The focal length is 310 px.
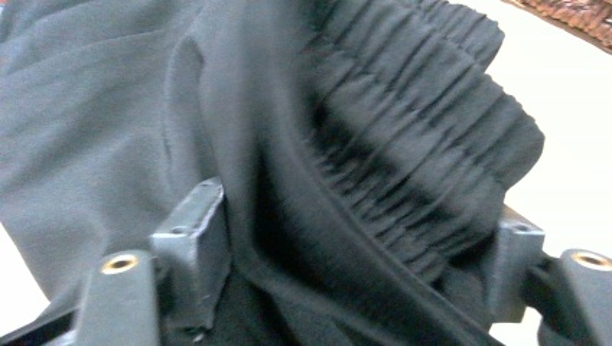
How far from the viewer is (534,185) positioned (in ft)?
0.36

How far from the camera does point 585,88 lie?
0.12 meters

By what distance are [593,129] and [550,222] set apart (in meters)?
0.04

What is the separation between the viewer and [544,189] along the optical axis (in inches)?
4.24

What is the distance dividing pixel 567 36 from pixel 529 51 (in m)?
0.02

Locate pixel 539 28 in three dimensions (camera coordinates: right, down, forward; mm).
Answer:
(104, -65, 139)

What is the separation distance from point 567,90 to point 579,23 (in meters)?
0.03

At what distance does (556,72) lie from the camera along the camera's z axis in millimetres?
127

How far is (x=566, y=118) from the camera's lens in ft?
0.39

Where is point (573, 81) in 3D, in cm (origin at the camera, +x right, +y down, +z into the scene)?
(10.7, -3.7, 12.5)

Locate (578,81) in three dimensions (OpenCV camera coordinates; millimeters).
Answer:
(109, -36, 124)

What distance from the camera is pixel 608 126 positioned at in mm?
114

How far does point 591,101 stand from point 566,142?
0.87 inches

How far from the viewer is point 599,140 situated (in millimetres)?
112

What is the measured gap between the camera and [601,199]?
0.10 meters

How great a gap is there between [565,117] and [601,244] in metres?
0.05

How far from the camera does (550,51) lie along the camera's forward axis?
133mm
